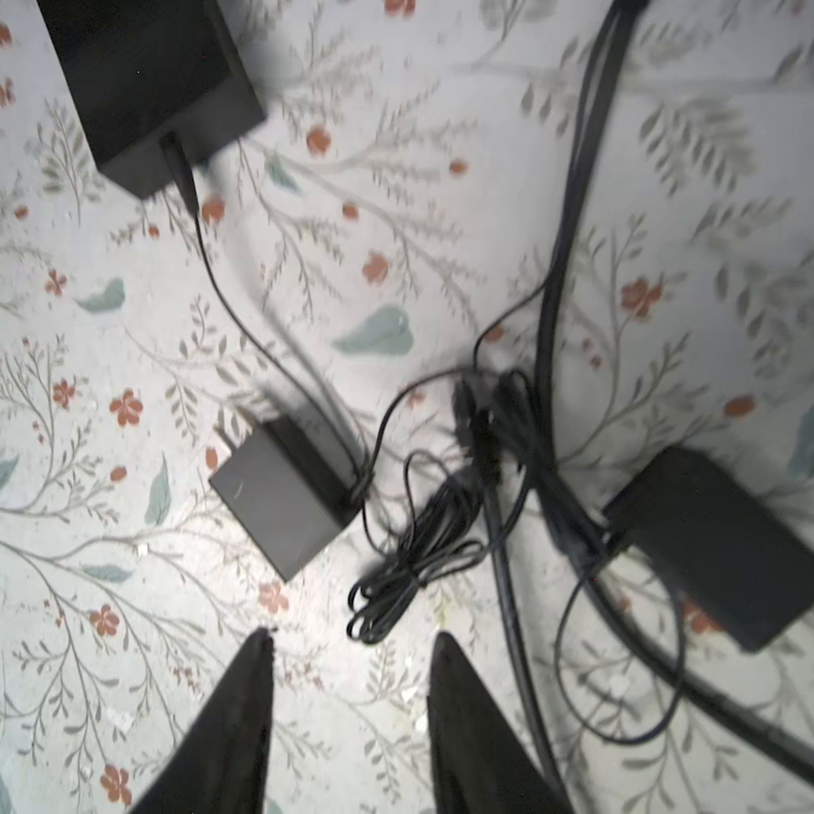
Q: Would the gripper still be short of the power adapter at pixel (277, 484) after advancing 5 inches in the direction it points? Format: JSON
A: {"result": false}
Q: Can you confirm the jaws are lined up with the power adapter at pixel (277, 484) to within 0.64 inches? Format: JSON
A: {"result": false}
